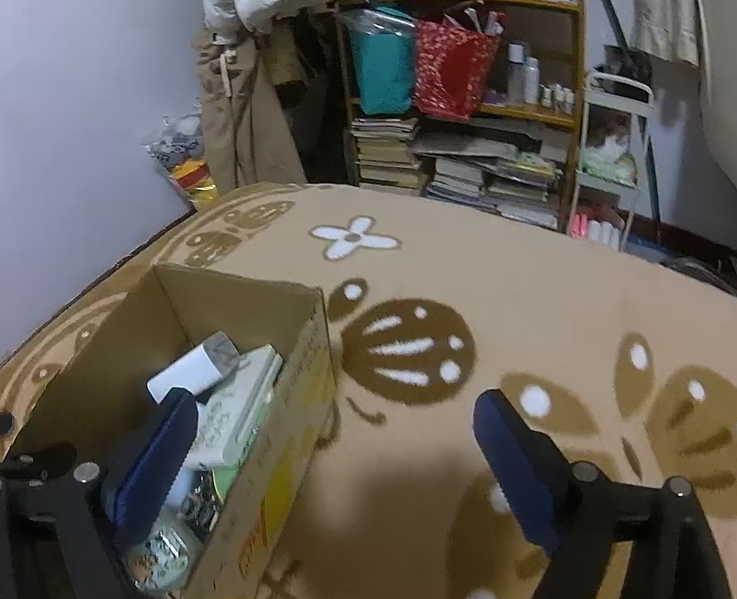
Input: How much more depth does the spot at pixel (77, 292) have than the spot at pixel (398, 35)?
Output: Depth difference is 19 cm.
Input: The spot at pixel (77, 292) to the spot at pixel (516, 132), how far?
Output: About 148 cm, straight-line.
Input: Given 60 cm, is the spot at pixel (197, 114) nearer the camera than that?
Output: no
